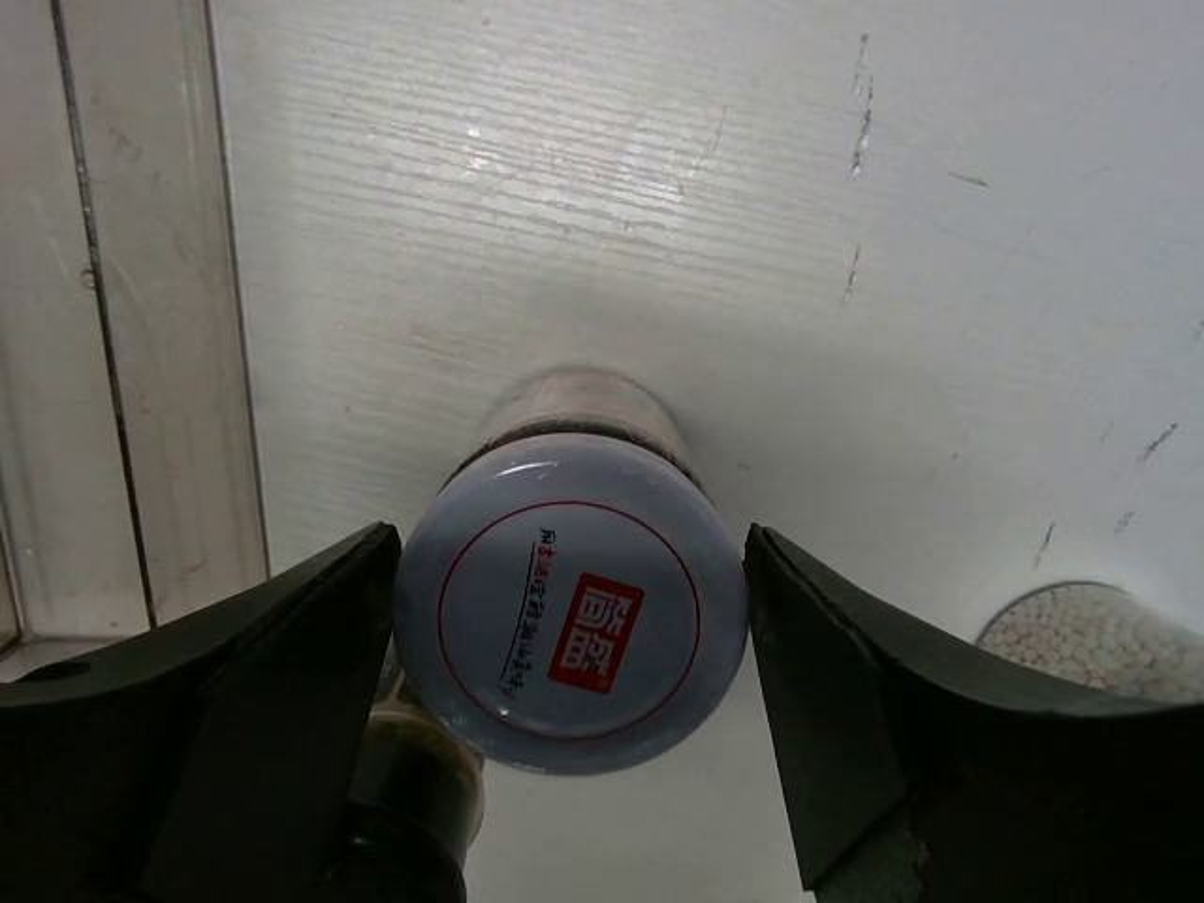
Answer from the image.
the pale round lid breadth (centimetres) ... 5.9
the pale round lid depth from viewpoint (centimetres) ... 12.2
